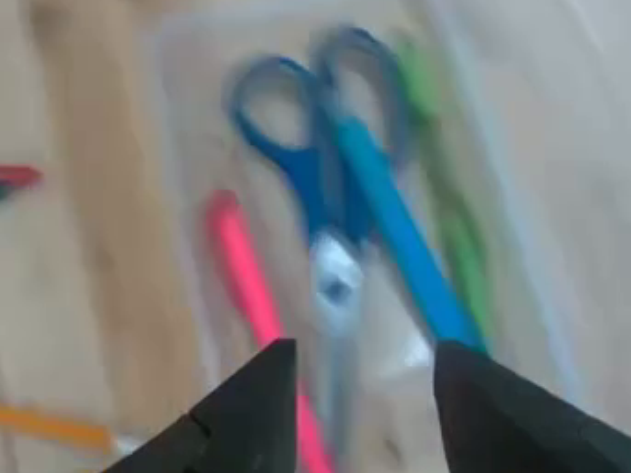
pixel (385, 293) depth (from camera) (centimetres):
25.1
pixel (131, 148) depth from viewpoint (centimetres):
26.9
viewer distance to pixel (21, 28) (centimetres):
28.5
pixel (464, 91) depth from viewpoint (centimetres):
27.6
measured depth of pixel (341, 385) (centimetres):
23.9
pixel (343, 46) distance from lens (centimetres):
27.7
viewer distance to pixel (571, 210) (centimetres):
26.1
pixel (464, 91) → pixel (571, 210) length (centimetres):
7.2
